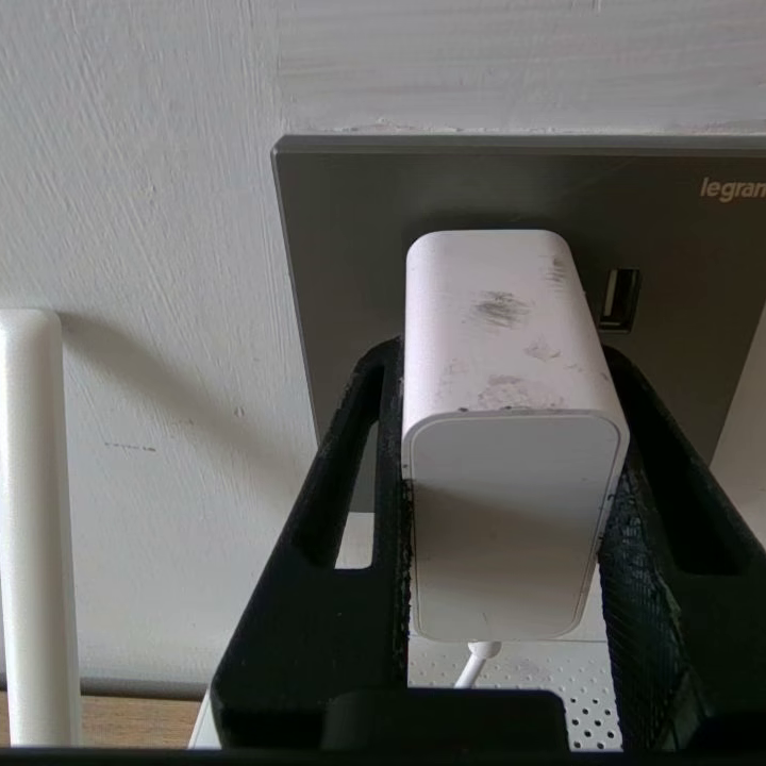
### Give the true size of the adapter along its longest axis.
7.0 cm end to end.

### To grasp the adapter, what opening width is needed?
About 3.0 cm across.

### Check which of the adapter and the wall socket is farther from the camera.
The wall socket.

